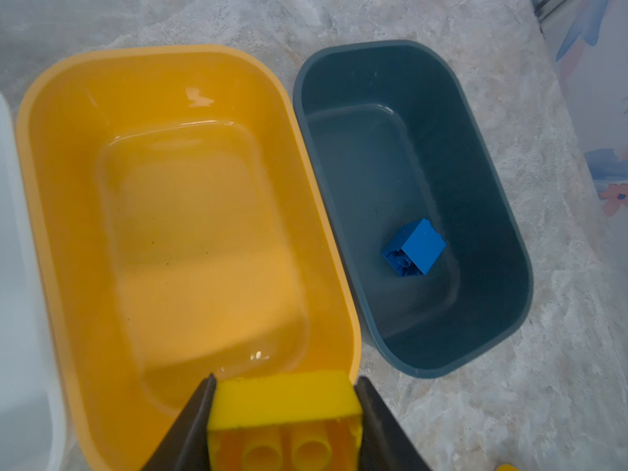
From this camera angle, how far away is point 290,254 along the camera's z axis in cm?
23.2

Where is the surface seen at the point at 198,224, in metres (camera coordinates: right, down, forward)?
(-0.098, -0.008, 0.211)

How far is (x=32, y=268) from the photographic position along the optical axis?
4.66 inches

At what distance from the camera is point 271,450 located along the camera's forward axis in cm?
6.1

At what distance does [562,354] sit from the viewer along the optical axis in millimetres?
336

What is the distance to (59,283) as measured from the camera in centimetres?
12.3

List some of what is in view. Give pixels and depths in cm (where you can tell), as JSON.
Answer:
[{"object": "yellow brick", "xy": [280, 403]}, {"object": "yellow-orange tub", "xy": [48, 204], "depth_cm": 13.0}]

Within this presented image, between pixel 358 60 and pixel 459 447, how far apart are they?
345 mm

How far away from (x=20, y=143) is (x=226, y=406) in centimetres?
17.4

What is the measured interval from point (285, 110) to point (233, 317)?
0.154 metres

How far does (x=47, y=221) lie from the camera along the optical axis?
12.6 cm

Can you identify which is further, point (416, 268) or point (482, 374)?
point (482, 374)

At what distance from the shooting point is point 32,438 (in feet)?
0.484

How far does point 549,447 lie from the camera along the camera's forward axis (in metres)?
0.304

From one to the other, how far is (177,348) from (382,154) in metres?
0.259

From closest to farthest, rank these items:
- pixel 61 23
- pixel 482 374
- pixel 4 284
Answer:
pixel 4 284 < pixel 61 23 < pixel 482 374

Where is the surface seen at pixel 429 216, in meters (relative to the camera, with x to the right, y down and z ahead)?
(0.121, -0.018, 0.299)
